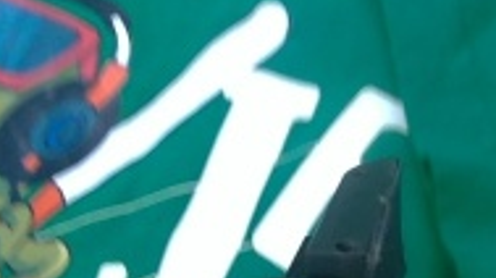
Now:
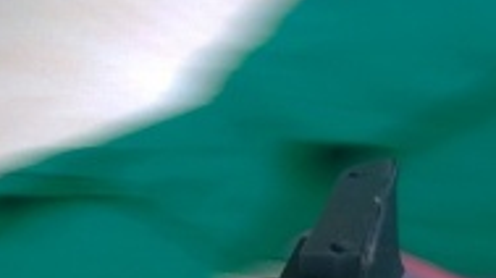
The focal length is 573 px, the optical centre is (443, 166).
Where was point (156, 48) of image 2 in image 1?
out of view
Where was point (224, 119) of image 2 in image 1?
out of view
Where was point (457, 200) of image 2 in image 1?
out of view
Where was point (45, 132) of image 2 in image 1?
out of view
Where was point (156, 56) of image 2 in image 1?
out of view
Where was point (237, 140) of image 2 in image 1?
out of view
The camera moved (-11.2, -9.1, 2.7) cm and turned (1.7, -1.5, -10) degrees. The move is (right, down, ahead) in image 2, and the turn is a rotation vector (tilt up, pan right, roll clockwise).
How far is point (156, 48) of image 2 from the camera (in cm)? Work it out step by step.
In image 1: out of view, so can't triangulate
Depth by eye ≈ 16.7 cm
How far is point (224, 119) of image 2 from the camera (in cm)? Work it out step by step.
In image 1: out of view, so can't triangulate
Depth by eye ≈ 15.7 cm
